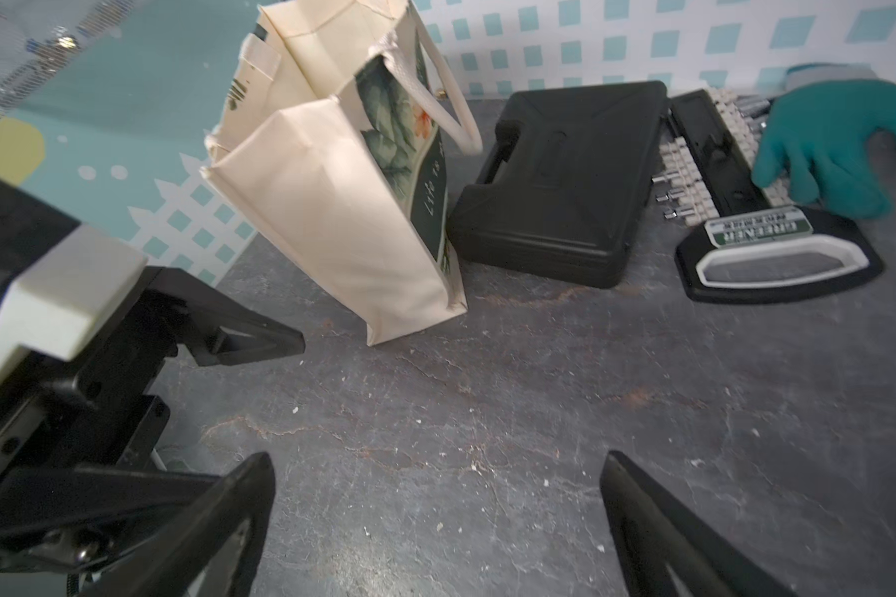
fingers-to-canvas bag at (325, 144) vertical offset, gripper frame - 2.6 inches up
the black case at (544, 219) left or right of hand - right
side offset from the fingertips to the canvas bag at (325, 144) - 3.4 inches left
